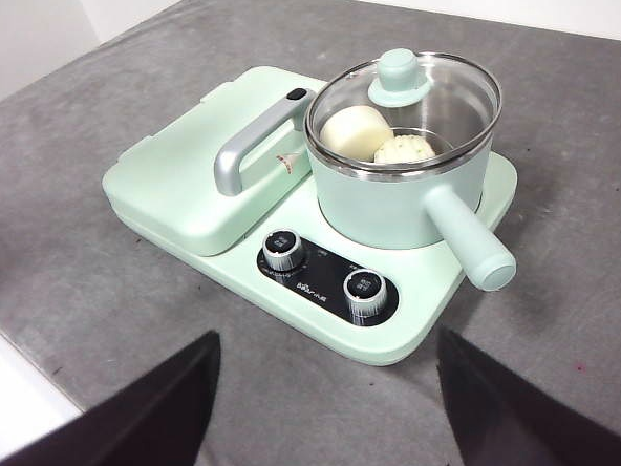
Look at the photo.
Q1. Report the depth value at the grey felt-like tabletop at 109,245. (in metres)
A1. 0.540 m.

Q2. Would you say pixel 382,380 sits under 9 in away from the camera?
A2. No.

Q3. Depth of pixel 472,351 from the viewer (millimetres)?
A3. 106 mm.

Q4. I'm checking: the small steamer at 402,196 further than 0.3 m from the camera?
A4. Yes.

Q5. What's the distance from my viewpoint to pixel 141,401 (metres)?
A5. 0.087 m.

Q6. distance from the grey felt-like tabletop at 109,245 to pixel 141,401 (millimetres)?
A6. 494 mm.

